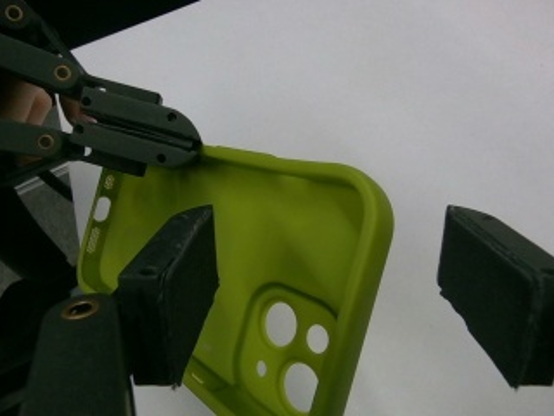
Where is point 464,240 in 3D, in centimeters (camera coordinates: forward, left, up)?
(8.4, -4.3, -0.7)

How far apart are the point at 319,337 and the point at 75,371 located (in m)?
0.064

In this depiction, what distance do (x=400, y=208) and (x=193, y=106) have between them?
22.2 cm

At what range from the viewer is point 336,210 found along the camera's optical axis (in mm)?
102

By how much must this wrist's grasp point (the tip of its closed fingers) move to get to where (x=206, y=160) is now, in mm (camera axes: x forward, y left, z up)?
(27, 40, 24)

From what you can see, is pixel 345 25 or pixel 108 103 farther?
pixel 345 25

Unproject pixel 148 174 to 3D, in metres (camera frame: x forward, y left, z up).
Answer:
(0.173, 0.058, 0.015)

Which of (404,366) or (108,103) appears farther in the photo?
(404,366)

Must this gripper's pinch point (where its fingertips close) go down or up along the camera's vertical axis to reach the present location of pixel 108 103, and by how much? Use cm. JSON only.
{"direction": "up", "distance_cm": 4.0}

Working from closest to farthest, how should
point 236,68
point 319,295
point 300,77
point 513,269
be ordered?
point 513,269 < point 319,295 < point 300,77 < point 236,68

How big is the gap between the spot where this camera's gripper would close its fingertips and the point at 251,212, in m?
0.026

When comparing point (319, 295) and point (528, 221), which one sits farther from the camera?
point (528, 221)

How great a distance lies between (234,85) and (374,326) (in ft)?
0.866

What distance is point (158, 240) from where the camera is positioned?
0.259 ft

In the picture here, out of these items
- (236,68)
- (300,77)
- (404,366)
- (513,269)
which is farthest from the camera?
(236,68)

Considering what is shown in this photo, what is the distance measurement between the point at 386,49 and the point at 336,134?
4.70 inches

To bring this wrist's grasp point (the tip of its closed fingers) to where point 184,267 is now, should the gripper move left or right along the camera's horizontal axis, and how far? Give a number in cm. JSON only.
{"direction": "left", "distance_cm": 3.3}

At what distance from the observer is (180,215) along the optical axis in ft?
0.295

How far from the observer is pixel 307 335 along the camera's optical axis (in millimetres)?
103

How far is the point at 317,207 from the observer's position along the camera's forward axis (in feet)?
0.349

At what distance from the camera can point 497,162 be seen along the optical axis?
0.266 m

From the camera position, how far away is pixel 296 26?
0.410 m

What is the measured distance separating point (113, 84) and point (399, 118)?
0.786 feet

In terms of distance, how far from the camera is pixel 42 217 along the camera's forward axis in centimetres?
122.5

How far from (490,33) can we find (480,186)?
0.596 feet

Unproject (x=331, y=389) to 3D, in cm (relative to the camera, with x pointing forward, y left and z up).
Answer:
(8.9, -1.3, -4.3)

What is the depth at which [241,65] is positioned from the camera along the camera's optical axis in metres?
0.391
